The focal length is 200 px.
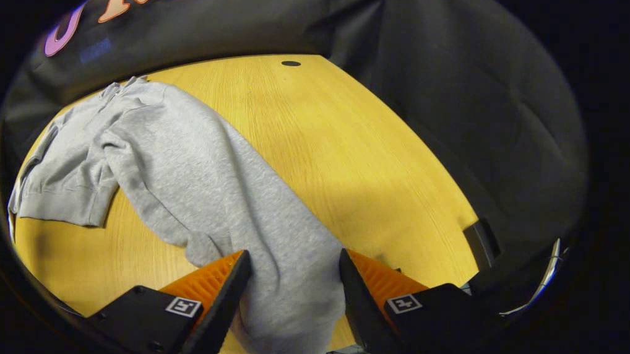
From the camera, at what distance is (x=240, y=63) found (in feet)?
1.532

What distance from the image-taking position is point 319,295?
12.8cm

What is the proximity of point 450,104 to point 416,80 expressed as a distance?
0.159 m

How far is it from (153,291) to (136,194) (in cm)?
13.7

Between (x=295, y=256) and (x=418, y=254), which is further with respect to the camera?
(x=418, y=254)

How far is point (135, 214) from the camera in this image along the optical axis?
144 mm

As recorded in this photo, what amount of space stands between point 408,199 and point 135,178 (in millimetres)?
314

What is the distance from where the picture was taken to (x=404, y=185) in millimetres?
240

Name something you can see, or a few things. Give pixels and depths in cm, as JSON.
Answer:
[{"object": "yellow wooden table", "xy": [341, 148], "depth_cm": 26.5}, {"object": "plain grey garment", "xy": [187, 173], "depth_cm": 18.2}]

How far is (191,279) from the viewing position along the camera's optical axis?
0.274 feet

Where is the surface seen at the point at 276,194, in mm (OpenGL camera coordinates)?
(-36, -18, -185)

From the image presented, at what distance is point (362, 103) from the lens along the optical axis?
37.8 centimetres

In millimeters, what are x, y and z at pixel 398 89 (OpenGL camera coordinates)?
(323, 366, -634)

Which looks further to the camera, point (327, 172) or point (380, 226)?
point (327, 172)

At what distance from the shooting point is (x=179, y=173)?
180 millimetres

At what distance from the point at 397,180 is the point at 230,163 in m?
0.202

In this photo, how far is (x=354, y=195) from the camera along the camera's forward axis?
216mm

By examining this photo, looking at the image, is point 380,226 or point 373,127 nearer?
point 380,226
